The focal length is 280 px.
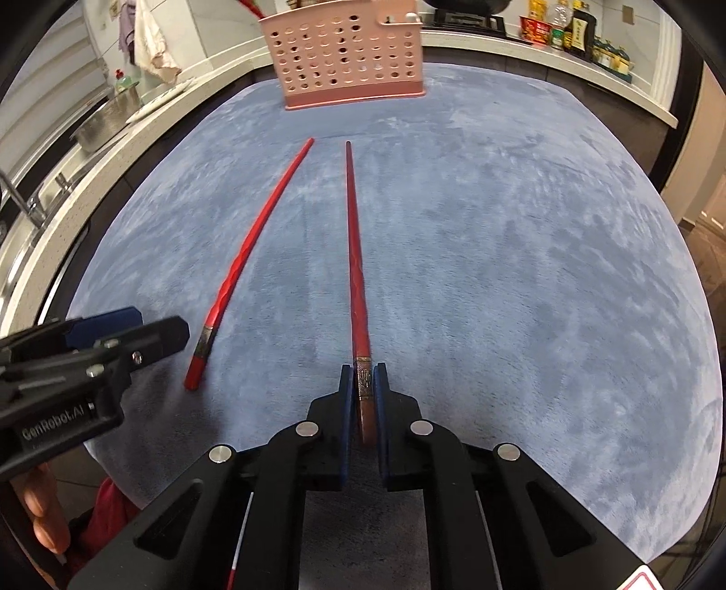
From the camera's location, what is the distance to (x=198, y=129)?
0.345 meters

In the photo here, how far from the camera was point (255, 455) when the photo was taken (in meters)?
0.068

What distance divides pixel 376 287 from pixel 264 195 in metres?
0.130

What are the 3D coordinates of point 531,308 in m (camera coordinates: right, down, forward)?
(0.089, 0.002, 0.132)

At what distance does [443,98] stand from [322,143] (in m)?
0.174

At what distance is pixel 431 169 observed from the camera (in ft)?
0.641

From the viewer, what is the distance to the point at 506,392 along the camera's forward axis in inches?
4.49

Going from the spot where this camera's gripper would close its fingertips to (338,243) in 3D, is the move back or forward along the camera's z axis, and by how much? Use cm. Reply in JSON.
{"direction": "forward", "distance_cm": 4.0}

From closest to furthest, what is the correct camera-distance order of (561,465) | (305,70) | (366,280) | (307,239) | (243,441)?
(561,465), (243,441), (366,280), (307,239), (305,70)

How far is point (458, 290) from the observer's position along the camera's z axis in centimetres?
14.3

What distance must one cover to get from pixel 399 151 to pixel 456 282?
13.7 cm

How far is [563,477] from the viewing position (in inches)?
3.45

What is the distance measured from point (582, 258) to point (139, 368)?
252 mm

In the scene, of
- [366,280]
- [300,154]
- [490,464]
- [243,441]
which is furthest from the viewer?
[300,154]

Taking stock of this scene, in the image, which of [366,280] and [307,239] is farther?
[307,239]

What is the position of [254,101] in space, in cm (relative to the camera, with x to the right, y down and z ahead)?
(-18.8, -34.6, 35.9)

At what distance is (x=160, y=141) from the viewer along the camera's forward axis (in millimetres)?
352

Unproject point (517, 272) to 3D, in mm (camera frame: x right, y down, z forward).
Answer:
(87, -19, 143)

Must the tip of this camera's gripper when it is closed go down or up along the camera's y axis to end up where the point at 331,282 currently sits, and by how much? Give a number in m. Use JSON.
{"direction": "up", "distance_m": 0.049}

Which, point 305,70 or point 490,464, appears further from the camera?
point 305,70

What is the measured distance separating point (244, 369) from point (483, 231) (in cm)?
16.1

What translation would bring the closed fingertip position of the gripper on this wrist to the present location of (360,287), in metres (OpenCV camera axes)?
(-0.003, -0.046, 0.022)

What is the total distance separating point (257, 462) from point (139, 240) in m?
0.279

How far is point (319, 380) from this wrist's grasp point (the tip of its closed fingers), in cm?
2.3

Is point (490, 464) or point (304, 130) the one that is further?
point (304, 130)

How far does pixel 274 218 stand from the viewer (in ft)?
0.623

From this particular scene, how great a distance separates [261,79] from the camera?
56.6cm
